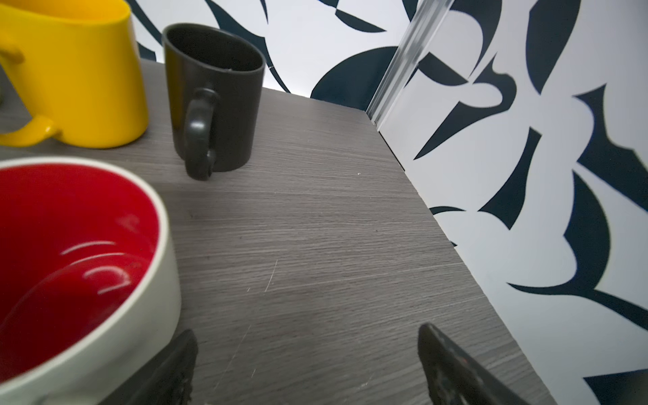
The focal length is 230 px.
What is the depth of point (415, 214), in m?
0.305
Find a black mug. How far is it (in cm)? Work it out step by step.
Location: (223, 135)
Opposite edges: (169, 104), (260, 94)
Apparent size = sqrt((260 - 169)^2 + (104 - 94)^2) = 92 px
Physical size ≈ 7.7 cm
Depth = focal length * physical size / apparent size = 230 * 7.7 / 92 = 19.2 cm
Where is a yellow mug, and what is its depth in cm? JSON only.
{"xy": [68, 45], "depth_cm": 14.4}
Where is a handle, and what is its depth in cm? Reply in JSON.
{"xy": [196, 134], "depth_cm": 16.1}
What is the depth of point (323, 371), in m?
0.156
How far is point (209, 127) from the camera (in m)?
0.165
